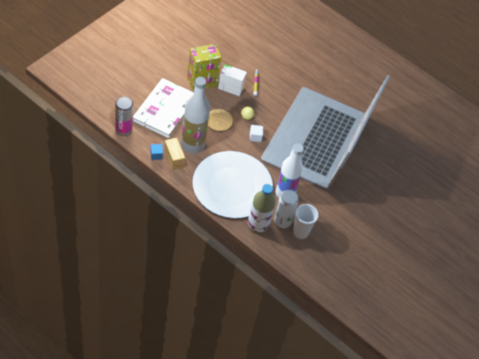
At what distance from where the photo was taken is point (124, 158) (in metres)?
3.888

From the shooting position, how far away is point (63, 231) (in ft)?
8.716

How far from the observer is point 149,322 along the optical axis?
8.641 ft

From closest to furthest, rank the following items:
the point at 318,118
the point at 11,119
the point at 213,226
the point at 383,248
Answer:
the point at 11,119 → the point at 383,248 → the point at 318,118 → the point at 213,226

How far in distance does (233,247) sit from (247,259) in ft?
0.258

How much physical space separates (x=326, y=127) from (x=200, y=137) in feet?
1.425

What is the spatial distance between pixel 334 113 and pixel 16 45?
177.7 centimetres

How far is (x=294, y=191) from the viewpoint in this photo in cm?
279.5

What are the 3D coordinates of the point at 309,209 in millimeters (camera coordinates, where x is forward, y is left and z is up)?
(2714, -204, -88)

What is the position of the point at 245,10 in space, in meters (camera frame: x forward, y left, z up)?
(3.266, -0.022, 0.592)

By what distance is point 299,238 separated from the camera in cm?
275.3

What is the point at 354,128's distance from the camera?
3003mm

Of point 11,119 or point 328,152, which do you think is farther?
point 328,152

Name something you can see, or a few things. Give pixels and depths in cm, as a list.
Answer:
- book (163, 108): 295.1 cm

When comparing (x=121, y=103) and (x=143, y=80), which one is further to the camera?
(x=143, y=80)

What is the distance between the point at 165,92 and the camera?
298.8cm

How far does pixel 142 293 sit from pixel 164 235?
37.3 centimetres

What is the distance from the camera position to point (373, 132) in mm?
3019
